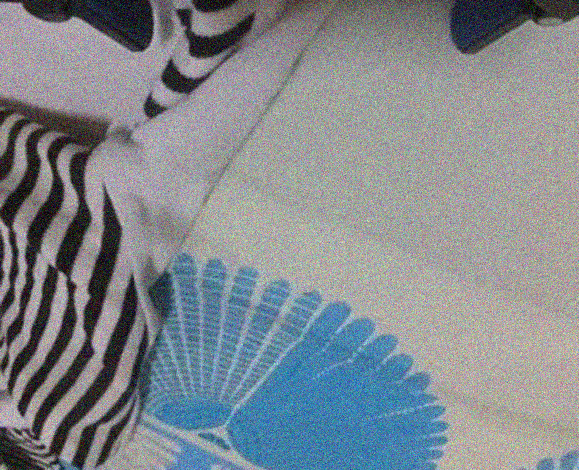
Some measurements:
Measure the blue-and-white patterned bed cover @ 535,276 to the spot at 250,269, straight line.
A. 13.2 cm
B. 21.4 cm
A. 13.2 cm
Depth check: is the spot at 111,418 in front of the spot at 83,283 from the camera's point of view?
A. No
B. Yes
A. No
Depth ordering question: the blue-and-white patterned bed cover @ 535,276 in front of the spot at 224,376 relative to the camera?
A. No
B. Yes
B. Yes
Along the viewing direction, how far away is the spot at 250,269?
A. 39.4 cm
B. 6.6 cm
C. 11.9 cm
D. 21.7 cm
D. 21.7 cm
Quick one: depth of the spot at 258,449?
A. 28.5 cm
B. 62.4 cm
A. 28.5 cm
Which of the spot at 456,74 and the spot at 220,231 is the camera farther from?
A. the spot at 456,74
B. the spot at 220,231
B. the spot at 220,231
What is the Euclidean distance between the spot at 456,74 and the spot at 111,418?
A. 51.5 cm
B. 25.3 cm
B. 25.3 cm
